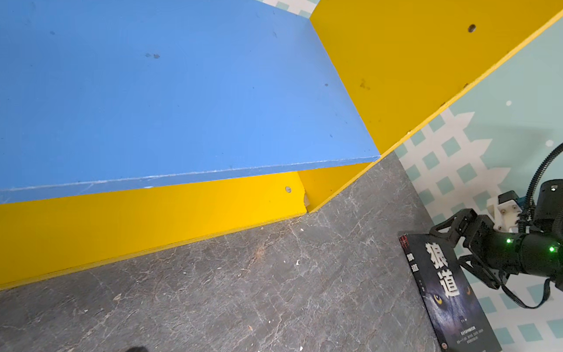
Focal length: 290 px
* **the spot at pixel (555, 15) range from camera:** 20.8 cm
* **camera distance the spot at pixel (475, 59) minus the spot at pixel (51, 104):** 8.0 cm
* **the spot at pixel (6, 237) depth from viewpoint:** 23.3 cm
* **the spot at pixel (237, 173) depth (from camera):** 21.7 cm
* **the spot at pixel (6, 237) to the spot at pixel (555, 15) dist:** 43.6 cm
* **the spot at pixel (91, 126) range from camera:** 17.5 cm
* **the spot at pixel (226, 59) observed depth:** 26.7 cm
